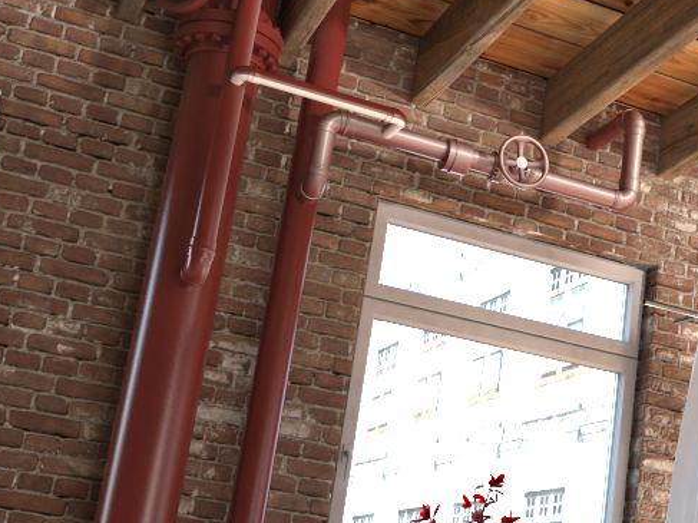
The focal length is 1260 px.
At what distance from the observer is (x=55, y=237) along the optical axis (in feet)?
15.0

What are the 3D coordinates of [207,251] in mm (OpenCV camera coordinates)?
(-458, -31, 4225)

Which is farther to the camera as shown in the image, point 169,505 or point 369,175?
point 369,175

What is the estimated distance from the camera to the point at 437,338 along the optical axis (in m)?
5.04

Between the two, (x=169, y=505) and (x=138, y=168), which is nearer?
(x=169, y=505)

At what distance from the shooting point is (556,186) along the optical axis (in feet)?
15.8

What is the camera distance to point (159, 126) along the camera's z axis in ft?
15.7

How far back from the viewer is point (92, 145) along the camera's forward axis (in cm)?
468

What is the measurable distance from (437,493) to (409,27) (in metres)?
1.86

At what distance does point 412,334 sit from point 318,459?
0.65 meters

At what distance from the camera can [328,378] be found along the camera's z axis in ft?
15.6

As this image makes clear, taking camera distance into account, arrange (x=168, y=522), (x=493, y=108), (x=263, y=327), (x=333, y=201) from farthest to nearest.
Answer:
(x=493, y=108) → (x=333, y=201) → (x=263, y=327) → (x=168, y=522)

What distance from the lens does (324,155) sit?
14.9ft

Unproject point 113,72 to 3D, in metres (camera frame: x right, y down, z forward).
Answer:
(-0.85, -0.69, 4.77)

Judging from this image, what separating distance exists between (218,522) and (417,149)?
4.96ft

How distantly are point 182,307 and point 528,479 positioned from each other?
162 centimetres

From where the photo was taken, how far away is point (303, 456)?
4.67 metres

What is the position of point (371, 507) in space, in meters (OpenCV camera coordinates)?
(0.09, 0.94, 4.80)

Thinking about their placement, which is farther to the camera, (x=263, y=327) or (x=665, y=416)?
(x=665, y=416)

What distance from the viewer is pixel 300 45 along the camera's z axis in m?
4.82

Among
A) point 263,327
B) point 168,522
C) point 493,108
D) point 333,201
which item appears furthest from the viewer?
point 493,108

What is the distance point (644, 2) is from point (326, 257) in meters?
1.53

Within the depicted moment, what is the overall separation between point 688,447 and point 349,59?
2228 millimetres
